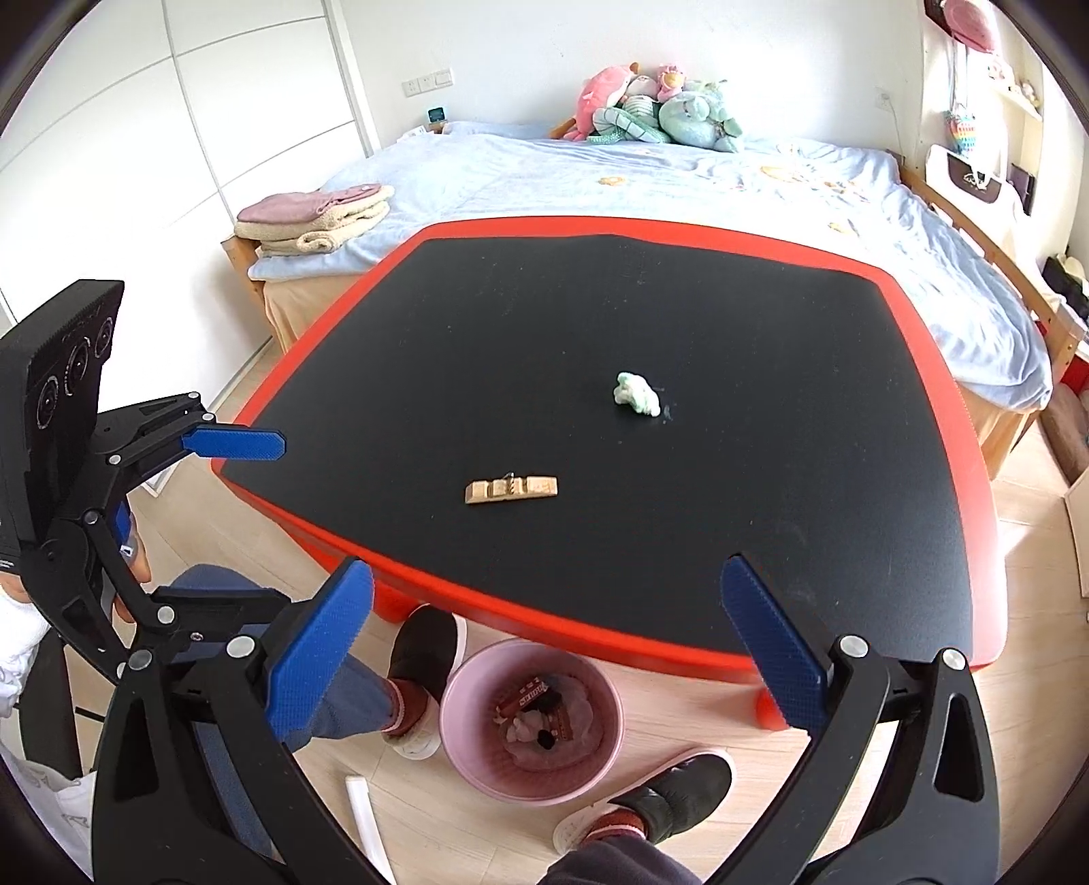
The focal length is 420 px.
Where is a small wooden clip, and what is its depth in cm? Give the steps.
Position in the image: (512, 487)
Endpoints: (465, 491), (557, 482)
Size in pixels = √((557 - 465)² + (491 - 482)²) = 92 px
Actual size ≈ 5.9 cm
Distance = focal length · actual size / size in pixels = 420 · 5.9 / 92 = 26.9 cm
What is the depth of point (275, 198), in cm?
76.7
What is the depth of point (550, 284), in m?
0.422
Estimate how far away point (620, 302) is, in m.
0.385
